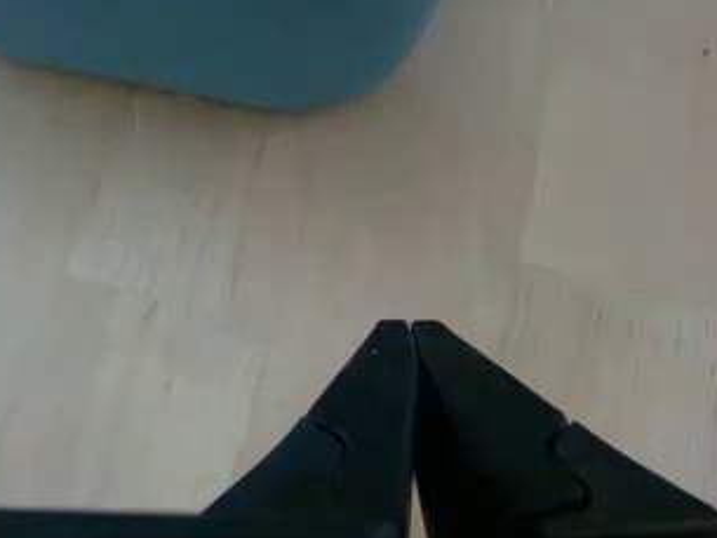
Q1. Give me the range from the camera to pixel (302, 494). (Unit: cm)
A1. Close to 6.1 cm.

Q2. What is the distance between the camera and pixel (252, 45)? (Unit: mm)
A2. Maybe 139 mm.

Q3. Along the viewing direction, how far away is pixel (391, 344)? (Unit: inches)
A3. It's 3.9 in away.

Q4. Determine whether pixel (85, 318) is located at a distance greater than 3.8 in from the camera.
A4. Yes.

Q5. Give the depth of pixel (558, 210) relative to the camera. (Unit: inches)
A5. Maybe 6.8 in.

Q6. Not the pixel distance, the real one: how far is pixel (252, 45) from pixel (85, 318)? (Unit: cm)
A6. 6.6 cm

